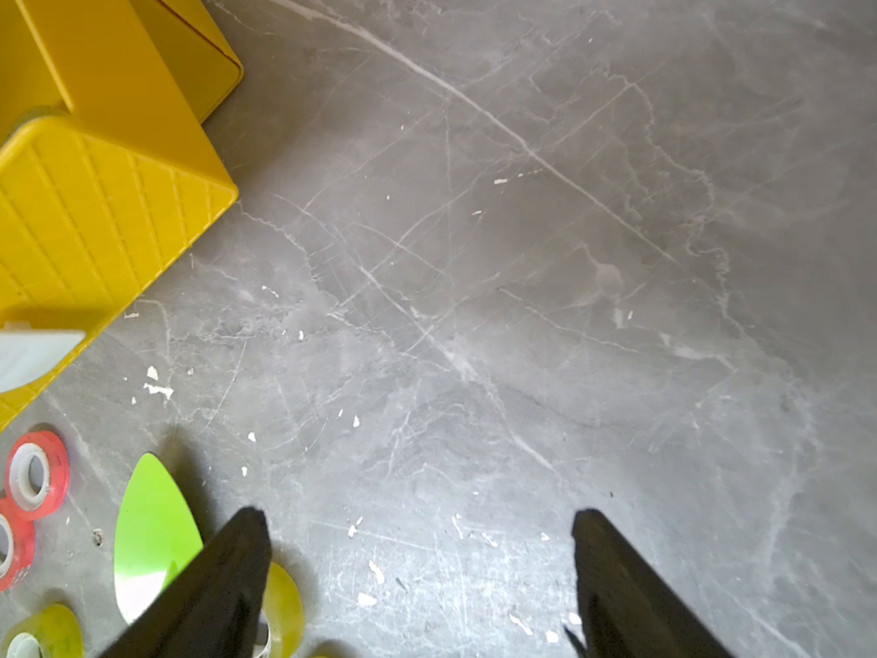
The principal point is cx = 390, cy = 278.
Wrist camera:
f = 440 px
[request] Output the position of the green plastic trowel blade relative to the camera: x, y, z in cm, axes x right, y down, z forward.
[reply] (-14.5, 13.3, 25.2)
